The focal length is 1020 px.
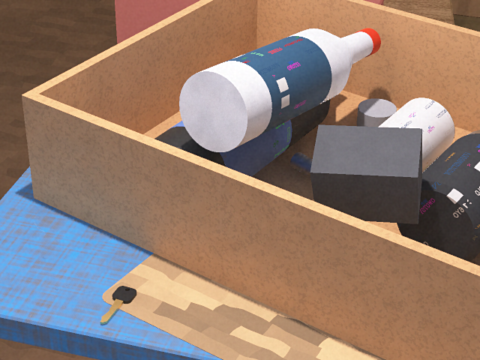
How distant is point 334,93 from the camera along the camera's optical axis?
1041mm

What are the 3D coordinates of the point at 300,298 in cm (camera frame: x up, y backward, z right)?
(-10.3, -88.3, 5.2)

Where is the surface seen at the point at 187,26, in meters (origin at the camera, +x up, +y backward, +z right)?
(0.174, -1.157, -0.060)

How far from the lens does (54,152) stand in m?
0.99

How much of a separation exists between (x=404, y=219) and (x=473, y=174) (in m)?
0.09

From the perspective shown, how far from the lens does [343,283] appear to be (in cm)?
84.4

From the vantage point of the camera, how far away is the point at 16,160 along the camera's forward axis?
2859mm

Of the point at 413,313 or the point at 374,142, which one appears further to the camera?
the point at 374,142

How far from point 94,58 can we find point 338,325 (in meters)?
0.39

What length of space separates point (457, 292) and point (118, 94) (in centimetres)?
46.7

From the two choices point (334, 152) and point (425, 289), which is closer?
point (425, 289)

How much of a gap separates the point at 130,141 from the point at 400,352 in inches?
11.92

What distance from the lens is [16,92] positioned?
125.79 inches

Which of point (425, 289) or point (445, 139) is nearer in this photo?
point (425, 289)

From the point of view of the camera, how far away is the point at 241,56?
956 mm

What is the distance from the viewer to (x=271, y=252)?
2.880ft

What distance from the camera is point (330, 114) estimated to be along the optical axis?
47.19 inches
